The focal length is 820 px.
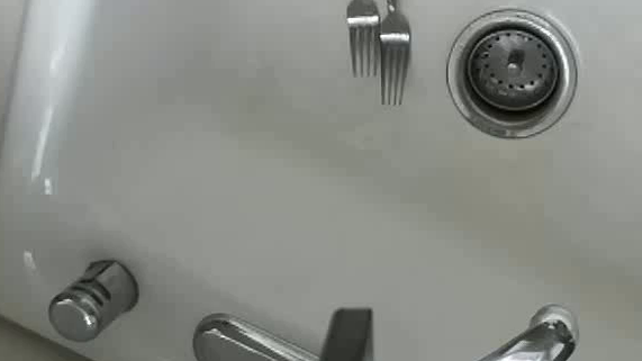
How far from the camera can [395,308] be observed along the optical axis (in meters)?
0.608

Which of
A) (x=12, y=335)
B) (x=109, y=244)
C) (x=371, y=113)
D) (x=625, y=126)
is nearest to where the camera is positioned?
(x=625, y=126)

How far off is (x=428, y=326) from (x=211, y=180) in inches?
7.57

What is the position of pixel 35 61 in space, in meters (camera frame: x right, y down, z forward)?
(-0.191, -0.079, 0.604)

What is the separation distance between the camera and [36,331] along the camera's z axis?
0.703m

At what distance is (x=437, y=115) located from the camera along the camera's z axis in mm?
573

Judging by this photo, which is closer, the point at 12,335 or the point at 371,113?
the point at 371,113

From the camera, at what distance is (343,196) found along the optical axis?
1.986ft

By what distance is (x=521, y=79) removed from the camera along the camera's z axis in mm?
551

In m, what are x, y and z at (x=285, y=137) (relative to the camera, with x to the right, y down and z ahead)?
(-0.024, -0.030, 0.604)

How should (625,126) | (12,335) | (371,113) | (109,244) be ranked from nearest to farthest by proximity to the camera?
1. (625,126)
2. (371,113)
3. (109,244)
4. (12,335)

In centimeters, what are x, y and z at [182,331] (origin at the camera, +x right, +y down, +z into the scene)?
(-10.6, 11.9, 65.9)

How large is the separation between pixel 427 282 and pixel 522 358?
191 millimetres

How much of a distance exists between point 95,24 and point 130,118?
0.069m

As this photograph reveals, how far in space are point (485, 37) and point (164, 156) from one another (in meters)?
0.247

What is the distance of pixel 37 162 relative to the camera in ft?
2.096

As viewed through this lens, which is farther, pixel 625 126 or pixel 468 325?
pixel 468 325

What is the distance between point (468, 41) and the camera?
554mm

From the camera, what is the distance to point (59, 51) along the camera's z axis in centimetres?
59.6

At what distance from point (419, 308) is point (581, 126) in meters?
0.180

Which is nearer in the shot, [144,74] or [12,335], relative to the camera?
[144,74]

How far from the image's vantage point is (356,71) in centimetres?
58.4

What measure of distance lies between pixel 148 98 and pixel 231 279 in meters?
0.143
